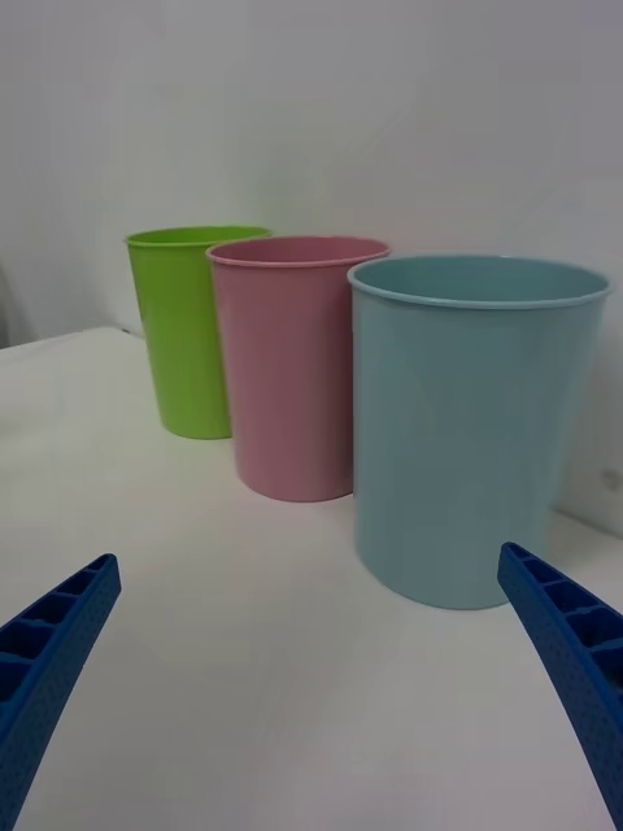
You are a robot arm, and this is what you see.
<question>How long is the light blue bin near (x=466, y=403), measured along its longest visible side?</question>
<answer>About 263 mm</answer>
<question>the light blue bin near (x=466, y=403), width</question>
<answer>About 140 mm</answer>
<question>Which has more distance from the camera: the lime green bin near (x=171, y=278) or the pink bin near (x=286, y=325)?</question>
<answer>The lime green bin</answer>
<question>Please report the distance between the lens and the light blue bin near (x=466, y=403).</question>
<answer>About 294 mm</answer>
